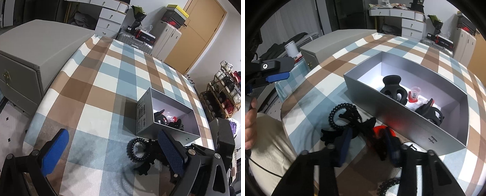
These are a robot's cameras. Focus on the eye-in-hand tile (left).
what's the real distance the checked tablecloth at (106, 78) to the spot at pixel (81, 36)
Answer in millimeters. Number only. -> 196
The spot at pixel (140, 28) from the spot at pixel (89, 66), distance, in millimeters? Number only. -> 1400
How far would I have to move to get from the spot at pixel (36, 79) to the spot at pixel (124, 45) in a straight line, in millimeters? Number only. -> 471
Report the depth value at the spot at pixel (167, 51). Answer in millimeters. Number only. -> 1390
Depth of the checked tablecloth at (106, 78) from the viewer, in millimeters? Number only. -> 300
How far apart are the spot at pixel (167, 51) and the spot at pixel (174, 67) in real space, point to point, in millimeters? Number only. -> 838
